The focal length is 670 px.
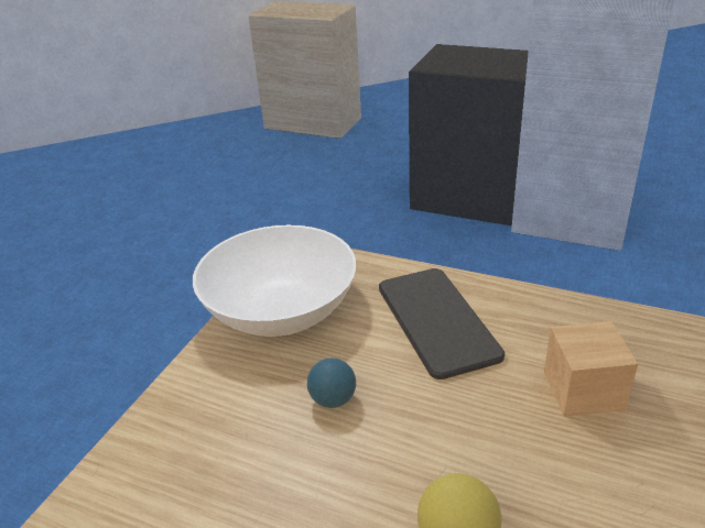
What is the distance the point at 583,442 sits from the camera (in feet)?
1.75

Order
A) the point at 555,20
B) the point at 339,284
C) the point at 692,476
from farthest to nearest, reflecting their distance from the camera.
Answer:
the point at 555,20 → the point at 339,284 → the point at 692,476

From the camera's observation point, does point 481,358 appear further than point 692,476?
Yes

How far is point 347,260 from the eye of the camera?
0.69 metres

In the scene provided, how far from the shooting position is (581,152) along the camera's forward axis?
1.89 m

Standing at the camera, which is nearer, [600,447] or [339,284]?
[600,447]

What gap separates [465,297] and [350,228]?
1525 mm

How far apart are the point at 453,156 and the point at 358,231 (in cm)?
38.8

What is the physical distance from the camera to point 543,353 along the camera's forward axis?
620 mm

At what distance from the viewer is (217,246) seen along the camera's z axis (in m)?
0.70

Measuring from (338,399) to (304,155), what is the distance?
219.8 centimetres

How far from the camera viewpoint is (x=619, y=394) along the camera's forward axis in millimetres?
546

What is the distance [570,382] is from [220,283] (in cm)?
36.1

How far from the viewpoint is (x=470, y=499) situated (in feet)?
1.42

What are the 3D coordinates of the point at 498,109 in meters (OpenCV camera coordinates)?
(0.429, -0.455, 1.958)

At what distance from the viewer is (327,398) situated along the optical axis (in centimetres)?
55.6

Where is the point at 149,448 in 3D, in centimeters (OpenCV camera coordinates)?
(-16.9, 15.4, 55.4)

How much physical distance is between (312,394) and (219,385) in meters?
0.10

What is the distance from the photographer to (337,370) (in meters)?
0.56

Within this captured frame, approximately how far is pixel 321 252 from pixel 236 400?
19.8cm

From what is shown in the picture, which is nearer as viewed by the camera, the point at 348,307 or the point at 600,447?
the point at 600,447

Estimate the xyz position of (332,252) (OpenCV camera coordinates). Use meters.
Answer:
(-0.022, -0.012, 0.710)

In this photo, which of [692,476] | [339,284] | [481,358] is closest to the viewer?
[692,476]
